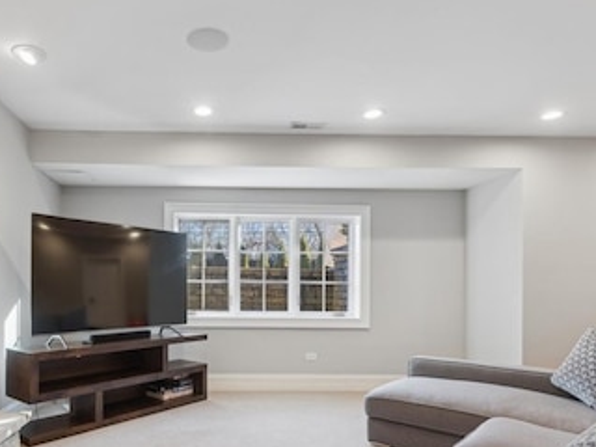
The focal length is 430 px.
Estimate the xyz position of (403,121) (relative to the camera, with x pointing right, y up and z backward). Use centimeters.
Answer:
(75, 76, -383)

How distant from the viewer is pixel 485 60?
9.64 ft

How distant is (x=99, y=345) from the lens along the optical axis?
299cm

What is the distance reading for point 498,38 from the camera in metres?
2.71

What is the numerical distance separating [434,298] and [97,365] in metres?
3.46

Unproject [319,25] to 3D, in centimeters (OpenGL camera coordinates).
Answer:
(6, 97, -241)

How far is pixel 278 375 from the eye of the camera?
14.3 feet

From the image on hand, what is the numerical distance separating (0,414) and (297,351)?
2.85m

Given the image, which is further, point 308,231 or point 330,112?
point 308,231

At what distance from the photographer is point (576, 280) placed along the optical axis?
4160mm

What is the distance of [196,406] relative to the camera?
356 centimetres

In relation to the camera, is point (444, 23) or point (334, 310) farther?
point (334, 310)

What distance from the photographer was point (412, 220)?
4.91m

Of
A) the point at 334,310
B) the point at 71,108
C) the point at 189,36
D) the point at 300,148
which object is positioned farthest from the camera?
the point at 334,310

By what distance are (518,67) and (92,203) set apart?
3628 mm

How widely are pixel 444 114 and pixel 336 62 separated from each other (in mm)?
1260

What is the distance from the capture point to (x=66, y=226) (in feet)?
9.97

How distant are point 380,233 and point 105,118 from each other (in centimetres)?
295

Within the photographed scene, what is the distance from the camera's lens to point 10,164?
2.97 metres

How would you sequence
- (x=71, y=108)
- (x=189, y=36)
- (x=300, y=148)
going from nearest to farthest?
(x=189, y=36) → (x=71, y=108) → (x=300, y=148)

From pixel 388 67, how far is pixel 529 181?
1979mm

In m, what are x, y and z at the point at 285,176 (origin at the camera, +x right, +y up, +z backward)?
(-0.17, 0.40, -4.13)
